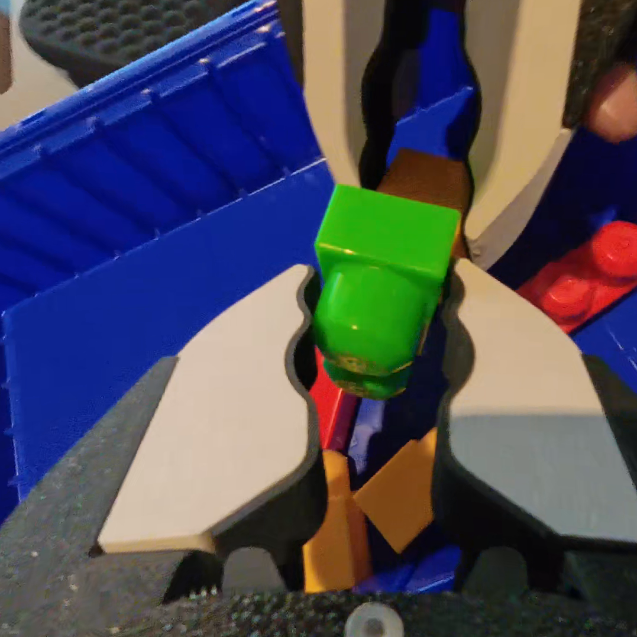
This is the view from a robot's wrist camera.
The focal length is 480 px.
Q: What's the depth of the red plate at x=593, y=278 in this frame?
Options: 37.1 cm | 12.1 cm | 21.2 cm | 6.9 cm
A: 21.2 cm
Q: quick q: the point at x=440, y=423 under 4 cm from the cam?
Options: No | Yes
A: No
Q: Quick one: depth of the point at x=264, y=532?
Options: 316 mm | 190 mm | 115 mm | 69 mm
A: 69 mm
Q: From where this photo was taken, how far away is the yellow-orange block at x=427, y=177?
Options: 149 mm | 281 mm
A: 149 mm
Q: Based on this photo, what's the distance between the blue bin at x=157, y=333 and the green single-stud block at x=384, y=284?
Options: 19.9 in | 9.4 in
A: 9.4 in
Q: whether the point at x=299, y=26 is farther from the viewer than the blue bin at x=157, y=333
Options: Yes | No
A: No
